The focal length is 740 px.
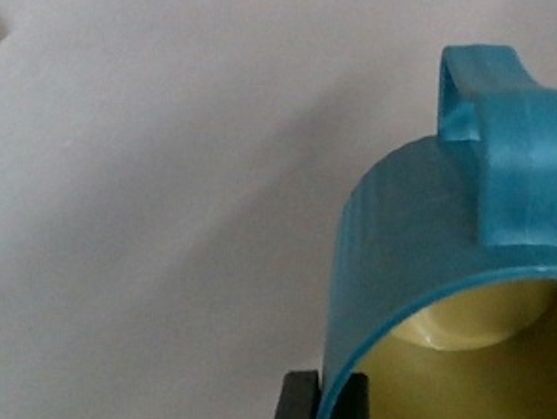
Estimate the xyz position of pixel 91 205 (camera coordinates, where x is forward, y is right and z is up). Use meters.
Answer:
(0.354, -0.085, 0.003)

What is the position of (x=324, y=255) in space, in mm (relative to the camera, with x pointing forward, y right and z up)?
(361, 23, -22)

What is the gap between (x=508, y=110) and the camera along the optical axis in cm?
12.7

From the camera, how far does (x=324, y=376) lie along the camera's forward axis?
0.149 metres

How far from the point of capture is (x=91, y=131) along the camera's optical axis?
337 millimetres

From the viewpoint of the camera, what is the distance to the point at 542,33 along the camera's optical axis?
30.5 cm

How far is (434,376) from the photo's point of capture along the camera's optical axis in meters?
0.220

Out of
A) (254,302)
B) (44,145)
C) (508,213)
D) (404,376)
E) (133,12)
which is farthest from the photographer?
(254,302)

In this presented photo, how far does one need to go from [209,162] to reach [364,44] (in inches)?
3.50

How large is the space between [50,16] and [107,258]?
0.385 ft

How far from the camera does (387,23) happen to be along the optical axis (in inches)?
12.09

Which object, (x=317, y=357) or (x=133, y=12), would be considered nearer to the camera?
(x=133, y=12)

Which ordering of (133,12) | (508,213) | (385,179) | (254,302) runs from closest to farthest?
1. (508,213)
2. (385,179)
3. (133,12)
4. (254,302)

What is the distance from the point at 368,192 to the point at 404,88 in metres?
0.141

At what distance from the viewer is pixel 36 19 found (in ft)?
1.032

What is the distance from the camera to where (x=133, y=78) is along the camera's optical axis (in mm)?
324

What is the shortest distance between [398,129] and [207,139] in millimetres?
86

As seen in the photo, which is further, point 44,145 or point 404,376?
point 44,145

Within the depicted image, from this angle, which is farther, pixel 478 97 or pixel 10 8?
pixel 10 8

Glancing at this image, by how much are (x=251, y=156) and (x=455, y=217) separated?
7.83 inches

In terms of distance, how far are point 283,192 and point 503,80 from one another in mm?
204

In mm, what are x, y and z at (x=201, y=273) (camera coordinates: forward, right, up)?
(369, -36, -31)

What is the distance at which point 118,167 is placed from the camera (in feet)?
1.131
